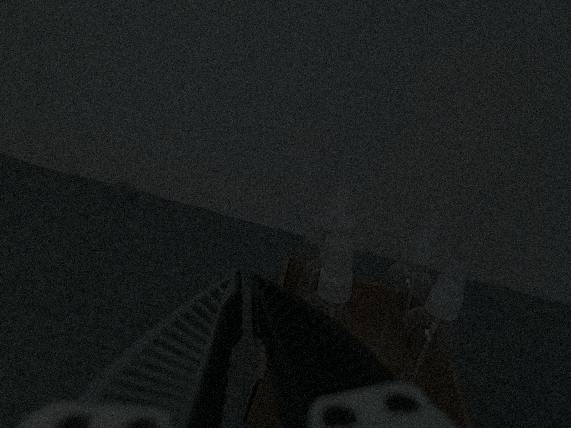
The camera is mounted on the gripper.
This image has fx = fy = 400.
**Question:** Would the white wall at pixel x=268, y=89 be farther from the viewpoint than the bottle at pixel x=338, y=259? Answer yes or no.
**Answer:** yes

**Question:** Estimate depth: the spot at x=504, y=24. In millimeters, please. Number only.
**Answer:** 451

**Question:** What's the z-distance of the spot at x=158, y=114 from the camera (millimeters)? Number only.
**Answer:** 587

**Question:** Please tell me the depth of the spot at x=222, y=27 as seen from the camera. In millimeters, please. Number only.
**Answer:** 513

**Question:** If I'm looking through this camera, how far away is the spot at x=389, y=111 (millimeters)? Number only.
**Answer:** 531

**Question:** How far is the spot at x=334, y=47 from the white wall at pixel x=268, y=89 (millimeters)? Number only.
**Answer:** 100

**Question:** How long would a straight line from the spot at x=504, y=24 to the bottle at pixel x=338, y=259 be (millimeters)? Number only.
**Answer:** 361

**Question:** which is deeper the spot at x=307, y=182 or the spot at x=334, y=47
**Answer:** spot at x=307, y=182

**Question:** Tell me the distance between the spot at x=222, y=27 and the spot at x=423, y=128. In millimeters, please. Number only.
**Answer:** 293

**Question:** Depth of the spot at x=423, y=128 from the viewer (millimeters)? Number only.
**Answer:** 536

